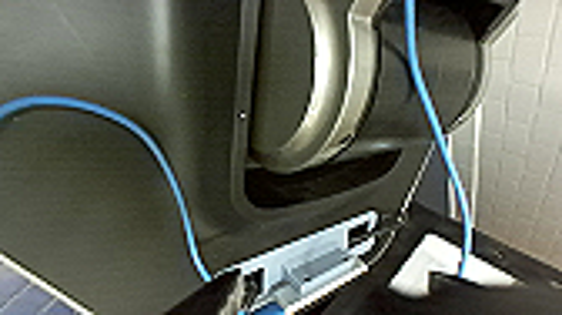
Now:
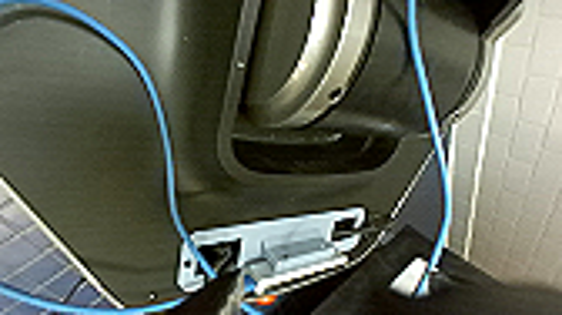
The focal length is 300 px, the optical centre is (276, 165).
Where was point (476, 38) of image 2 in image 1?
[473, 45]
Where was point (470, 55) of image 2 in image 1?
[468, 64]
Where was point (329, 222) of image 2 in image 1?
[344, 231]
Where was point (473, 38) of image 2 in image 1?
[470, 45]
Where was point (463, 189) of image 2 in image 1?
[464, 156]
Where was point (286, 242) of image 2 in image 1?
[305, 261]
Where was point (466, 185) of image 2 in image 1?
[467, 152]
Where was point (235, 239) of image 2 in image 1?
[257, 269]
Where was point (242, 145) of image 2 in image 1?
[251, 178]
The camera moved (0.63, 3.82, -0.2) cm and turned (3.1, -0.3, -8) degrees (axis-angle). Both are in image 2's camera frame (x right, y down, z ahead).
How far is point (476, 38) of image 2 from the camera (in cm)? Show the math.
Same point in image 1: (473, 45)
Lens distortion: small
Corrected for the turn = (473, 45) rotated by (-3.1, 0.3, 8) degrees = (485, 91)
Disparity in y = 91 - 38 = 53 px
Pixels from centre = 91 - 165 = -74 px
Depth = (focal length * move down - pixels from centre * move ahead) / disparity = (300 * 3.82 - (-74) * (-0.2)) / 53 = (1146 - 14.8) / 53 = 1131.2 / 53 = 21.3 cm
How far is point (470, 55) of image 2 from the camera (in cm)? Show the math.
Same point in image 1: (468, 64)
Lens distortion: small
Corrected for the turn = (468, 64) rotated by (-3.1, 0.3, 8) degrees = (478, 109)
Disparity in y = 109 - 55 = 54 px
Pixels from centre = 109 - 165 = -56 px
Depth = (focal length * move down - pixels from centre * move ahead) / disparity = (300 * 3.82 - (-56) * (-0.2)) / 54 = (1146 - 11.2) / 54 = 1134.8 / 54 = 21.0 cm
